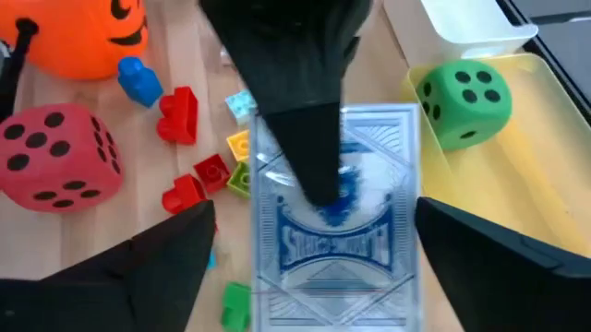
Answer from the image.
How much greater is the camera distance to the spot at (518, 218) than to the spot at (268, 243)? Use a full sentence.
Relative to the camera, the spot at (518, 218) is deeper than the spot at (268, 243) by 9.2 inches.
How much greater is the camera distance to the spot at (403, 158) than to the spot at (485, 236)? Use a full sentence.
Relative to the camera, the spot at (403, 158) is deeper than the spot at (485, 236) by 1.5 inches.
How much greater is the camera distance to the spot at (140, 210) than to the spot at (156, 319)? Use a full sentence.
Relative to the camera, the spot at (140, 210) is deeper than the spot at (156, 319) by 10.0 inches.
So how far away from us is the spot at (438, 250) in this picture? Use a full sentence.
Along the camera's viewing axis, the spot at (438, 250) is 3.7 inches out.
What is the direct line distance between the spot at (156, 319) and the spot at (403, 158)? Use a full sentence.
Between the spot at (156, 319) and the spot at (403, 158), the distance is 3.7 inches.
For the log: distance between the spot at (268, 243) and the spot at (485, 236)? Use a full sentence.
The estimated distance from the spot at (485, 236) to the spot at (268, 243) is 2.9 inches.
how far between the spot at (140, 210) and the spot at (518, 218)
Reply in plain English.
Straight-line distance, the spot at (140, 210) to the spot at (518, 218): 16.9 inches.
